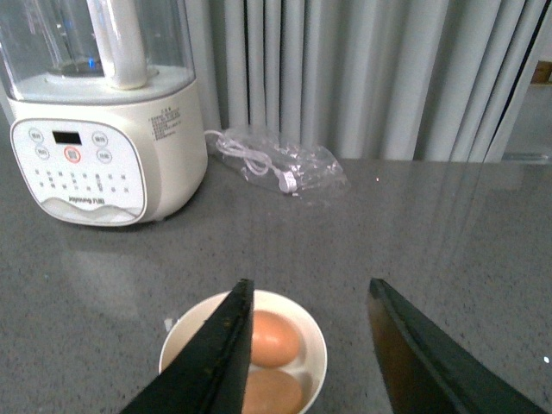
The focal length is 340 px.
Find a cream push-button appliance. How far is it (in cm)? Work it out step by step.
Location: (98, 77)
Edges: (16, 120), (196, 92)
Apparent size = √((196 - 16)² + (120 - 92)²) = 182 px
Actual size ≈ 20.5 cm
Distance = focal length × actual size / apparent size = 340 × 20.5 / 182 = 38.3 cm
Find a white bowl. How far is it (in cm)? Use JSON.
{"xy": [309, 366], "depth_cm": 26.1}
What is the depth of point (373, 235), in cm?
44.7
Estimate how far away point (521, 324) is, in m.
0.324
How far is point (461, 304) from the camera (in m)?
0.345
